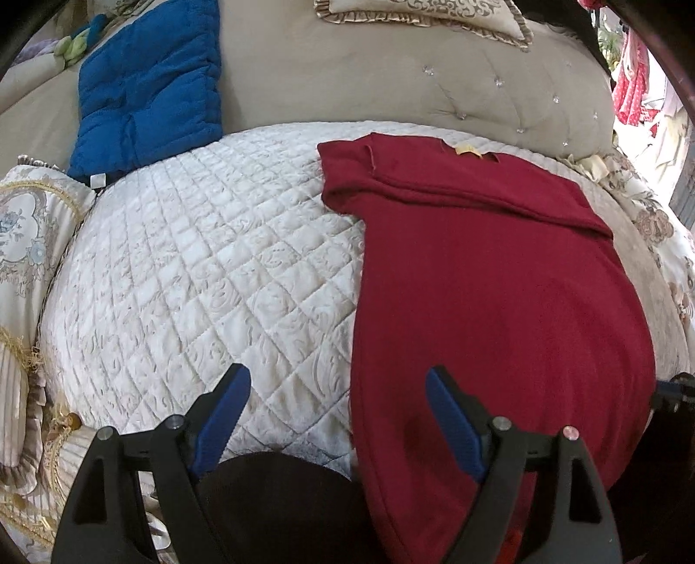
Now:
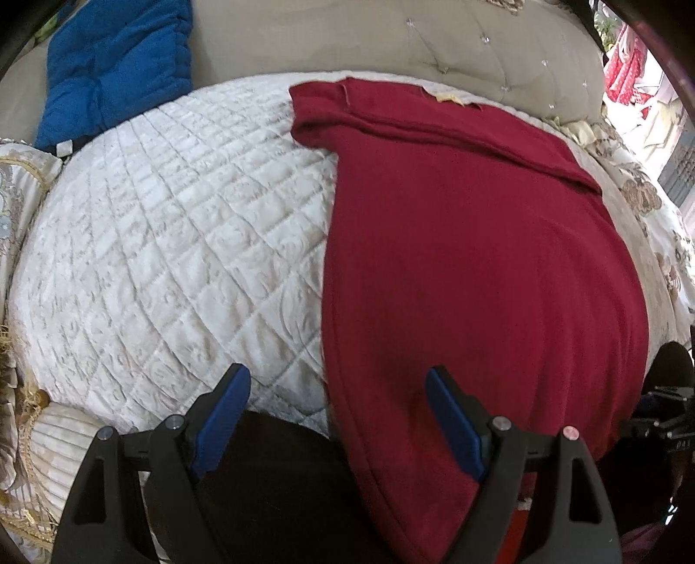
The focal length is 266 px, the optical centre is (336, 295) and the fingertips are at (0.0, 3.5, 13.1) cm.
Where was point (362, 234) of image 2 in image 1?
[386, 306]
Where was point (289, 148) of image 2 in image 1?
[320, 212]
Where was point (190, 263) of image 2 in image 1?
[233, 324]
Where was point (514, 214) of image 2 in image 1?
[524, 274]
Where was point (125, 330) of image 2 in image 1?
[170, 377]
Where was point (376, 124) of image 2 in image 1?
[400, 189]
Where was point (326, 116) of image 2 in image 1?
[353, 183]
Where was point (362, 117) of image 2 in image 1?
[386, 182]
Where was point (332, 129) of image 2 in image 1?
[359, 195]
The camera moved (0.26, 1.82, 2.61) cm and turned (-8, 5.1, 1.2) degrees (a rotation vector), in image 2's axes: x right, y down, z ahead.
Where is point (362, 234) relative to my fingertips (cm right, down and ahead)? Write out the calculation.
Match in image 1: (386, 306)
Lens distortion: small
With the camera's turn undone = (386, 306) rotated by (8, -5.1, -1.2) degrees = (362, 268)
Shift in y = 268 - 234 = 34 px
Pixels from centre = 268 - 295 = -27 px
Depth = (focal length * move down - pixels from centre * move ahead) / shift = (266 * 1.82 - (-27) * 2.61) / 34 = (484.12 - (-70.47)) / 34 = 554.59 / 34 = 16.3 cm
Right of the camera: about 1.6 cm
Down from the camera: about -3.9 cm
Offset = (right, down, depth) - fingertips = (1.6, -3.9, 16.3) - (0.0, 3.5, 13.1) = (1.6, -7.4, 3.2) cm
Would the fingertips close on that exact spot? no
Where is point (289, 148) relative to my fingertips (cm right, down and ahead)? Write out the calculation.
Match in image 1: (320, 212)
Lens distortion: too large to triangulate
Depth: about 21.9 cm
Right of the camera: about -4.4 cm
Down from the camera: about -13.8 cm
Offset = (right, down, depth) - fingertips = (-4.4, -13.8, 21.9) - (0.0, 3.5, 13.1) = (-4.4, -17.3, 8.8) cm
Would the fingertips close on that exact spot? no
